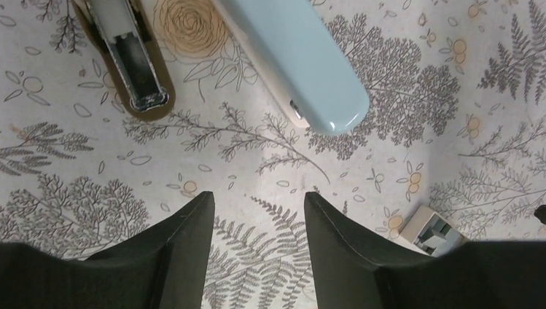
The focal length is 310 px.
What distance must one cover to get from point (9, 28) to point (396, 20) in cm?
21.0

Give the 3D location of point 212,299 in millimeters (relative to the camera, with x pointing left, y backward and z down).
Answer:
(41, -211, 98)

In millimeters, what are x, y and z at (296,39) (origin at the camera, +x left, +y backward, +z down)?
(-10, -134, -49)

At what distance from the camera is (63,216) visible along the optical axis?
0.169m

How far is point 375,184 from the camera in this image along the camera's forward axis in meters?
0.226

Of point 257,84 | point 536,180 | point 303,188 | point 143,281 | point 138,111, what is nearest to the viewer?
point 143,281

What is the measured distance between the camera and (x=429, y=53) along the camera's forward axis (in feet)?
0.693

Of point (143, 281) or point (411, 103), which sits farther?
point (411, 103)

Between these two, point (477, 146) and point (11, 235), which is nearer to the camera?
point (11, 235)

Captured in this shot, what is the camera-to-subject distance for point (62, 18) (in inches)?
5.77

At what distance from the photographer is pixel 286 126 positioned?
0.638ft

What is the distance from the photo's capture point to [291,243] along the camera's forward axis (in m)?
0.218

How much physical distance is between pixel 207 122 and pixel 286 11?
0.077m

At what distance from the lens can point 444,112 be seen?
22.7 cm

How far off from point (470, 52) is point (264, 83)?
0.151 meters

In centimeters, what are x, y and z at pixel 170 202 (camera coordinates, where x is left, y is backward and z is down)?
(6.1, -18.5, 2.9)

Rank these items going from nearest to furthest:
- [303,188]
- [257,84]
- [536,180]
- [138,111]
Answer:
1. [138,111]
2. [257,84]
3. [303,188]
4. [536,180]

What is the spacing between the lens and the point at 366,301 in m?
0.063

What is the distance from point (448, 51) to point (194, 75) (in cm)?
17.1

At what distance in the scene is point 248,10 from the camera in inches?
5.11

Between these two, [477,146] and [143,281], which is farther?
[477,146]

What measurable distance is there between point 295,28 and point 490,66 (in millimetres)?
177

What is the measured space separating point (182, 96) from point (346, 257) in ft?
0.429
